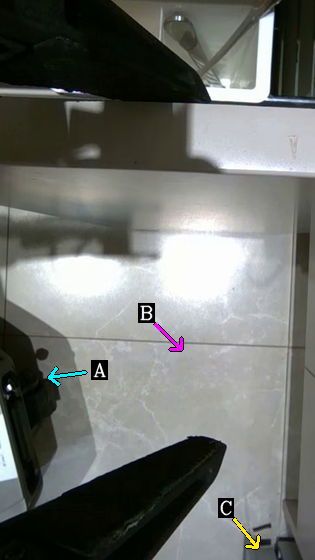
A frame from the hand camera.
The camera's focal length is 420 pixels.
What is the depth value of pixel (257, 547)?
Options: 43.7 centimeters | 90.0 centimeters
90.0 centimeters
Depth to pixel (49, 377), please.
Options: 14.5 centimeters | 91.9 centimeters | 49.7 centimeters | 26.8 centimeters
91.9 centimeters
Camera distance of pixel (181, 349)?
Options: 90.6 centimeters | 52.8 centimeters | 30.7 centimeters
90.6 centimeters
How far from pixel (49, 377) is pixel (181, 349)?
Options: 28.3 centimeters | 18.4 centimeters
28.3 centimeters
